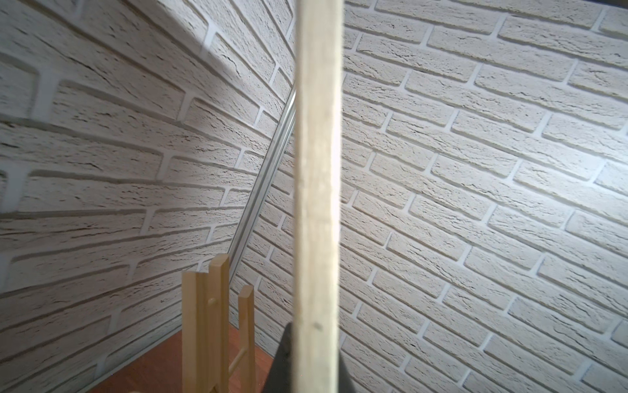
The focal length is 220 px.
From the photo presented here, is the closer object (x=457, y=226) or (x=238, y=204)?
(x=457, y=226)

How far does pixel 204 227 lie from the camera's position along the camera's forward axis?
490 millimetres

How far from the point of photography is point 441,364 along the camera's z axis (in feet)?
1.645

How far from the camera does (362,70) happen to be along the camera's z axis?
532 mm

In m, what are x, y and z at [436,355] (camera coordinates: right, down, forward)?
(0.293, 0.327, 0.504)

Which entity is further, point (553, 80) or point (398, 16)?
point (398, 16)

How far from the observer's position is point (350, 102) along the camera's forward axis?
0.543m

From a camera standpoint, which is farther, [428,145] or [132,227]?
[428,145]

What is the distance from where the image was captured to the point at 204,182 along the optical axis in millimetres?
433

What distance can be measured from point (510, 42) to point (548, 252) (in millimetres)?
401

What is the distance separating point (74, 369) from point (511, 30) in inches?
38.21

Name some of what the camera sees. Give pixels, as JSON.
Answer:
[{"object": "large plywood board", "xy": [318, 169]}]

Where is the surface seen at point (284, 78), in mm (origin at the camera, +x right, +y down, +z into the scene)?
(-58, -272, 514)

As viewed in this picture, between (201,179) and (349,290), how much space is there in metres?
0.420

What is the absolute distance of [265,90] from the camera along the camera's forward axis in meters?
0.475

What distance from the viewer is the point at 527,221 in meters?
0.445

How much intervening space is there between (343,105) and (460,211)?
0.351 meters

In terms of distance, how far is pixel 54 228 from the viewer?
9.91 inches
